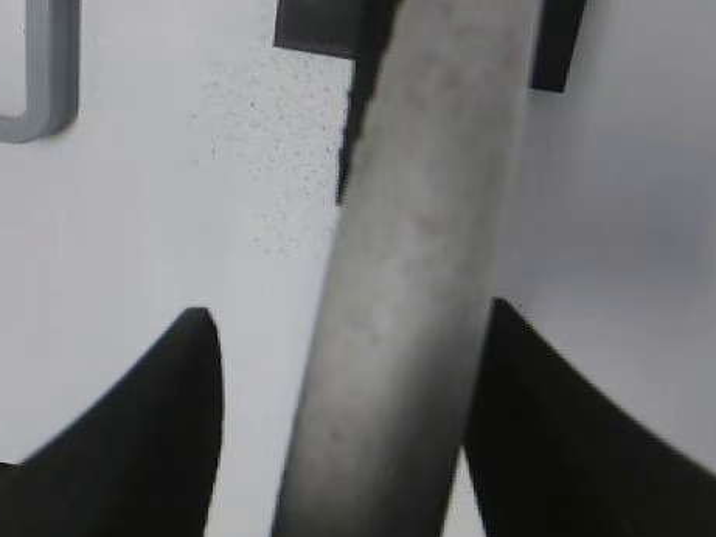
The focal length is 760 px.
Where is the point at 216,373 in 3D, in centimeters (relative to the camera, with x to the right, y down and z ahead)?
(-2.2, 1.6, 11.8)

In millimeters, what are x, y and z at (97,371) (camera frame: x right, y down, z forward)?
(-86, 34, 254)

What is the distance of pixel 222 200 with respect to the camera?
0.224 m

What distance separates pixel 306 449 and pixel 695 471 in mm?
39

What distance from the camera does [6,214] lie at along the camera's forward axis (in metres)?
0.232

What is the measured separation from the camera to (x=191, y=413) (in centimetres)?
10.2

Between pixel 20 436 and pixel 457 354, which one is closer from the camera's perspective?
pixel 457 354

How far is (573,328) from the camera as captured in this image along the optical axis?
23.3 cm

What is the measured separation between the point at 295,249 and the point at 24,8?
10.0cm

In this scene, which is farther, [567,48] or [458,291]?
[567,48]

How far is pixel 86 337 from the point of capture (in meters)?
0.249

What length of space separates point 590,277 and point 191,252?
4.70 inches

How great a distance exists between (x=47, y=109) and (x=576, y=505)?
18.6 centimetres

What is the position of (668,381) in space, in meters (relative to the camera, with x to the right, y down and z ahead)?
(0.094, 0.034, 0.238)

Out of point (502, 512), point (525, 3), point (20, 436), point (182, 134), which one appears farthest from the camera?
point (20, 436)

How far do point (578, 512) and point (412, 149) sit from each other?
0.037 m

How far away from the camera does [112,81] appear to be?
0.693ft

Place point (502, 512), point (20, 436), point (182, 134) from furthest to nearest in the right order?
point (20, 436)
point (182, 134)
point (502, 512)

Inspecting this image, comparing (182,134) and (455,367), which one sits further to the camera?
(182,134)

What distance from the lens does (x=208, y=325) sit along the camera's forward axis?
0.111 m

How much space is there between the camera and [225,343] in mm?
246

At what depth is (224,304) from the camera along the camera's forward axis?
0.786ft

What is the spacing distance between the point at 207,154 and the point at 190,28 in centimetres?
3.6
